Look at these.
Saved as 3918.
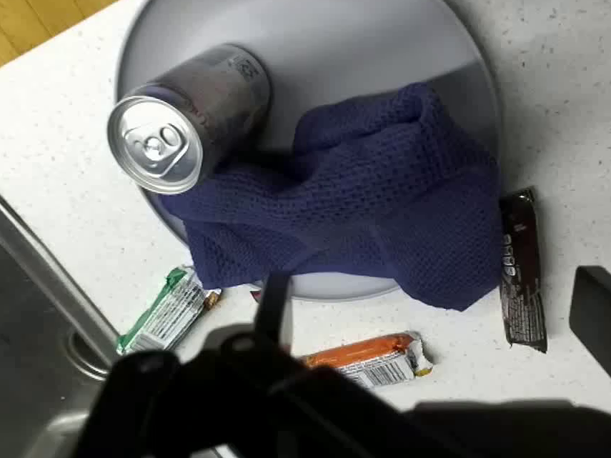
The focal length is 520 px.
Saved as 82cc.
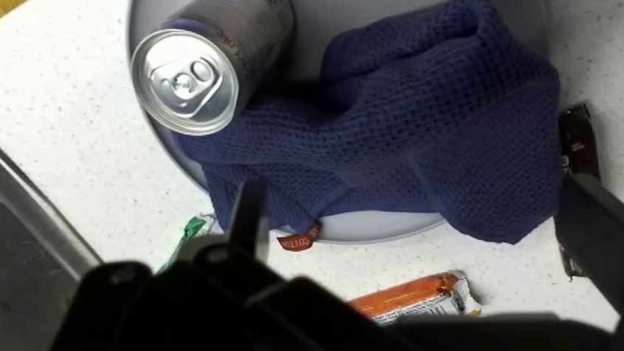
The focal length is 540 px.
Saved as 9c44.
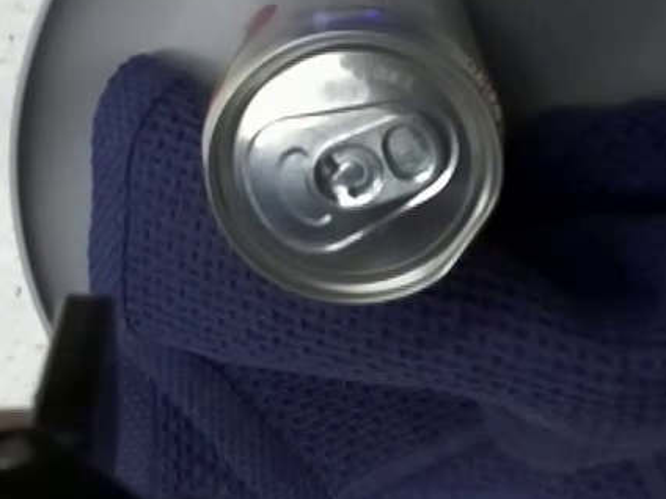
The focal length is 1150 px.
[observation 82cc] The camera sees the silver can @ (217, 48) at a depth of two hundred thirty-seven millimetres.
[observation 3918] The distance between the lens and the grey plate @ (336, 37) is three hundred twenty-two millimetres.
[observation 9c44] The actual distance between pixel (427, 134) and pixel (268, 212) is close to thirty-three millimetres.
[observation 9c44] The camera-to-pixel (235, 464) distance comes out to three hundred fifty-six millimetres.
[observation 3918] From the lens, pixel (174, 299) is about four hundred sixty-one millimetres away.
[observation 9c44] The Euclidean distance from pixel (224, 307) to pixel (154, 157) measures forty-one millimetres.
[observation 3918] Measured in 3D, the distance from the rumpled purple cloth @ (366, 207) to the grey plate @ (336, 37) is one hundred seventeen millimetres.
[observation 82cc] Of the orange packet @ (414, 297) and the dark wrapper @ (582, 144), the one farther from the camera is the orange packet.
